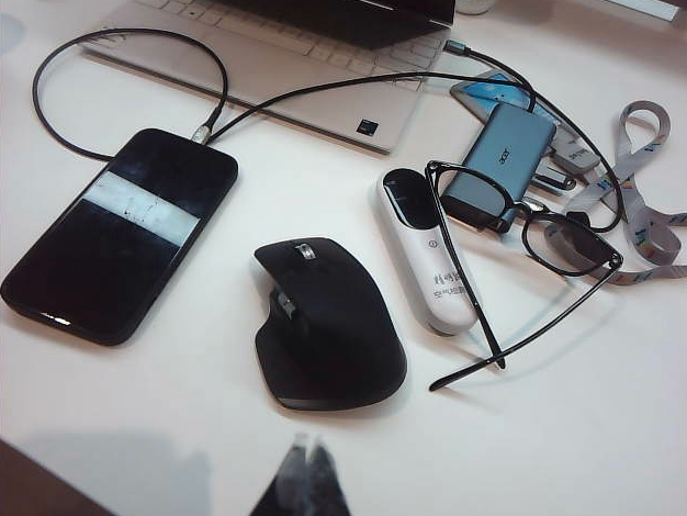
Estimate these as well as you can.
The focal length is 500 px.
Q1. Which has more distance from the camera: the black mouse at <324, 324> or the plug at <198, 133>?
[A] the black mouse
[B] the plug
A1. B

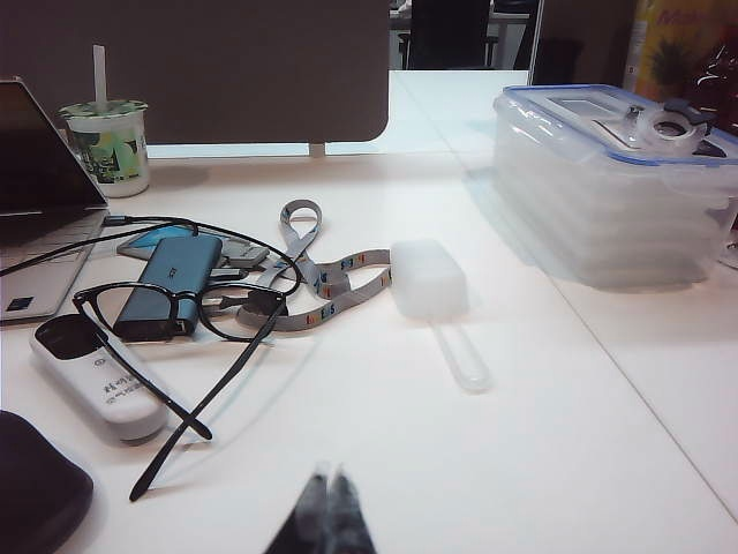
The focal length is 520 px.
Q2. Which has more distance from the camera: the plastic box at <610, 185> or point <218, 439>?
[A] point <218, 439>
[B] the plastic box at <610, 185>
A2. B

